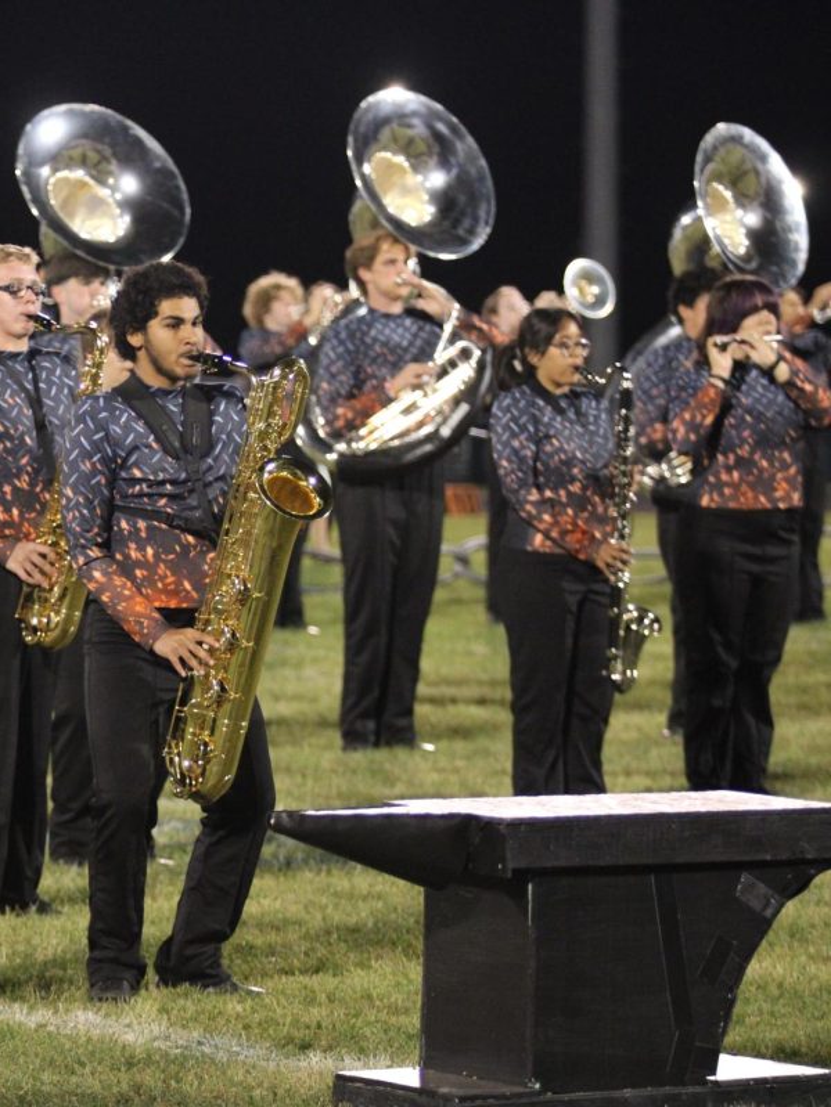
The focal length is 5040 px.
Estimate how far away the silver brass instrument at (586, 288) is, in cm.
2317.1
